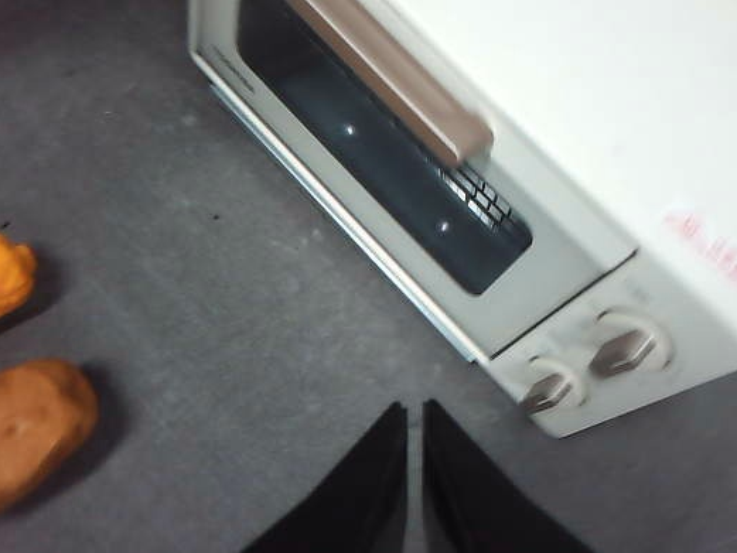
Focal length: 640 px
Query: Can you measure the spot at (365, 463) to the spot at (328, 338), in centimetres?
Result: 32 cm.
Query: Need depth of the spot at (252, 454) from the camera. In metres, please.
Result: 0.38 m.
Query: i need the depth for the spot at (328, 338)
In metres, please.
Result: 0.42 m.
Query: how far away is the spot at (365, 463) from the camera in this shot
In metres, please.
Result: 0.09 m.
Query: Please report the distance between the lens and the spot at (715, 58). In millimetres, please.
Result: 311 mm.
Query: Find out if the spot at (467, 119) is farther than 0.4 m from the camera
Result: No.
